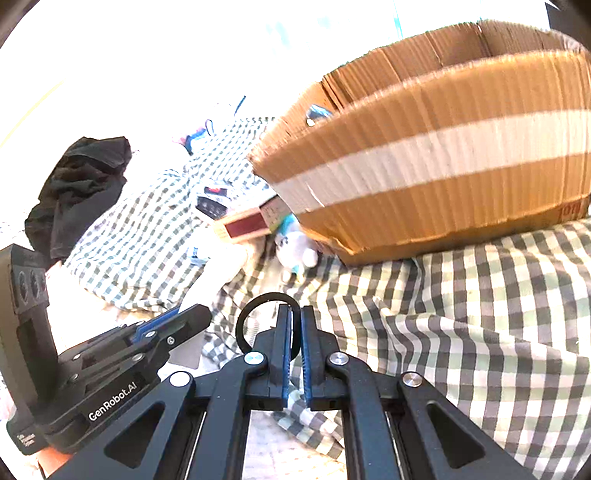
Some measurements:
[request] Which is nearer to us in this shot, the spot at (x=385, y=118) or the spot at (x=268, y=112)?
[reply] The spot at (x=385, y=118).
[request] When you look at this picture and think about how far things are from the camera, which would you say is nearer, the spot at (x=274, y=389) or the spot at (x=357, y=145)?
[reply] The spot at (x=274, y=389).
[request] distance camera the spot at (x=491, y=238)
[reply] ~136 mm.
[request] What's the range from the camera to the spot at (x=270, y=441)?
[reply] ~139 mm.
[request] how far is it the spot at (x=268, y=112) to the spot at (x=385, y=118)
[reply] ~527 mm.
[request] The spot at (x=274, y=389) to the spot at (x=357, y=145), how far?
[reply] ~121 mm.
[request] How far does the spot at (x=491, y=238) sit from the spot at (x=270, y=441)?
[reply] ~234 mm.
